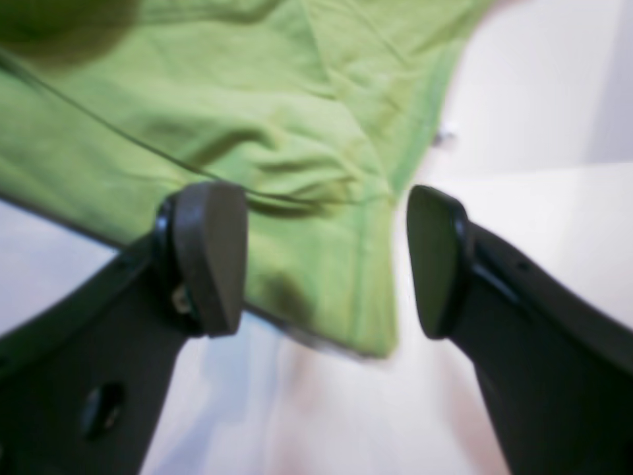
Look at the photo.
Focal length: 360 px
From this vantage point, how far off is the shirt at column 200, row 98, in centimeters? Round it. The shirt at column 200, row 98 sits about 16 centimeters away.
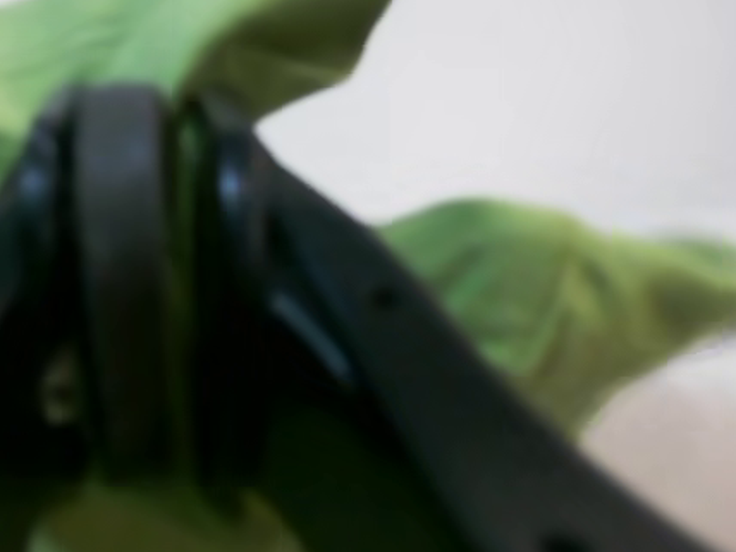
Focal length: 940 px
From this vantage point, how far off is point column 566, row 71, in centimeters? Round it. Point column 566, row 71 sits about 21 centimeters away.
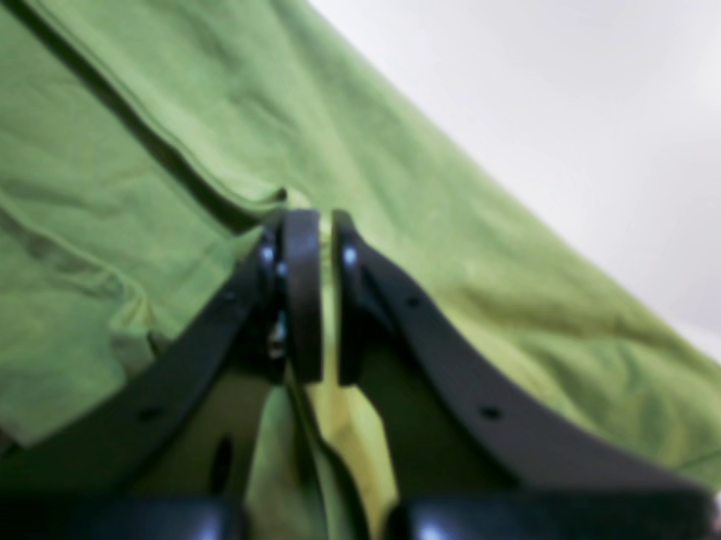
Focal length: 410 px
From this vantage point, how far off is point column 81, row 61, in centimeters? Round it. Point column 81, row 61 sits about 16 centimeters away.
